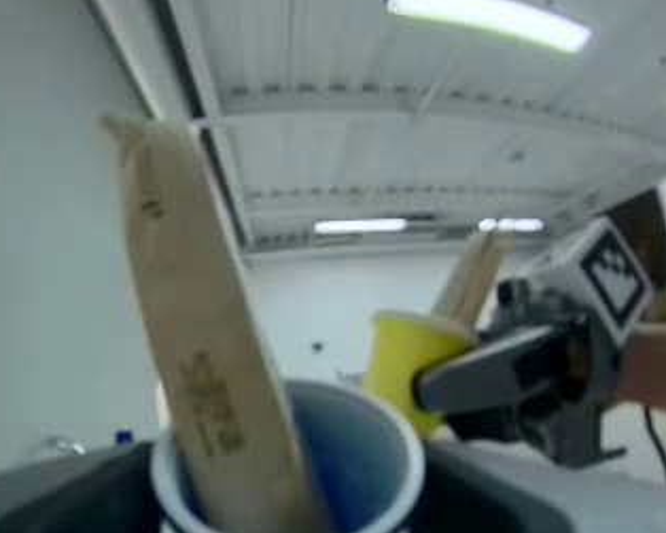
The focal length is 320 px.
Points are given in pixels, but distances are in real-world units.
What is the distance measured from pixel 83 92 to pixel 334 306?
4.372 meters

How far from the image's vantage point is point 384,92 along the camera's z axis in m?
2.260

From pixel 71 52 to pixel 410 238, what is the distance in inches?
185.42

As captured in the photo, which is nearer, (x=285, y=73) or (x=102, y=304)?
(x=102, y=304)

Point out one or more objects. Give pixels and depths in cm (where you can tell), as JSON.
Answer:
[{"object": "tube", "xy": [202, 362], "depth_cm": 8.6}, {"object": "blue cup", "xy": [348, 493]}]

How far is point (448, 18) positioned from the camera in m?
1.292

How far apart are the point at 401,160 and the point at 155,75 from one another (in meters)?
2.542

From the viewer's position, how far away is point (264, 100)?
2076 mm

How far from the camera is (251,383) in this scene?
9.0cm

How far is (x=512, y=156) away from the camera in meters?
3.377

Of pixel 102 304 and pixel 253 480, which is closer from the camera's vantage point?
pixel 253 480

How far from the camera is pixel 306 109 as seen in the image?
6.920 ft

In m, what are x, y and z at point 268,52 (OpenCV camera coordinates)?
(-0.361, -1.336, 1.756)

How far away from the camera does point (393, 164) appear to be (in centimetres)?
339.4

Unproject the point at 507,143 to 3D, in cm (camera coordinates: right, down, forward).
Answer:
(185.3, -128.4, 313.5)

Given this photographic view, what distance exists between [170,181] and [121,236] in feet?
4.764

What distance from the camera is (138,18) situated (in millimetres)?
1049

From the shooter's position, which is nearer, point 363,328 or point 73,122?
point 73,122
